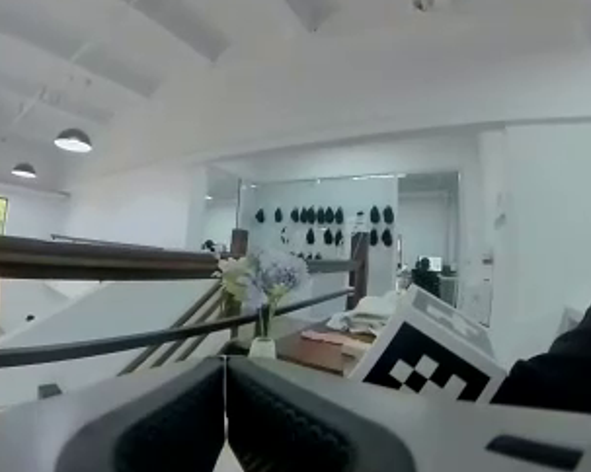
Could you tell me how far apart pixel 225,82 and pixel 486,160 really are? Report lengths in m. Leave out the unit.
Answer:
3.43
How far off is pixel 174,346 from pixel 359,203? Report lengths in m. Leave out the unit.
Answer:
3.42
Quick one: depth of pixel 233,84? Report lengths in m. Leave out the unit.
Answer:
3.47
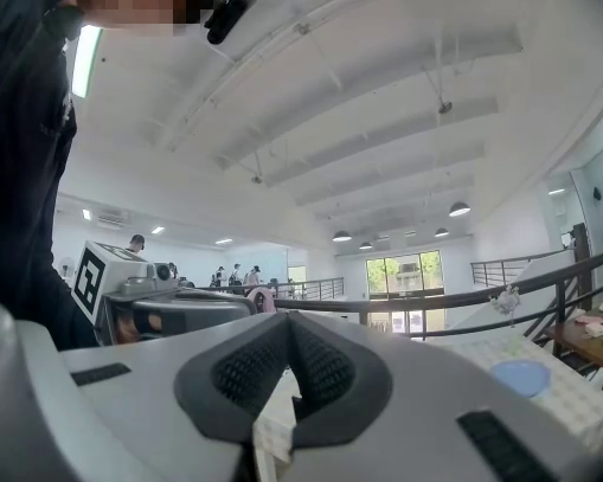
Could you tell me how far apart pixel 209,137 and pixel 353,295 really are? Report lengths in m. Leave out the unit.
Answer:
7.85
How far off is pixel 424,197 from pixel 442,277? Report lengths in m. Leave out the unit.
Answer:
3.80
Quick one: depth of pixel 223,108? Report lengths in m. Leave out the unit.
Answer:
2.22
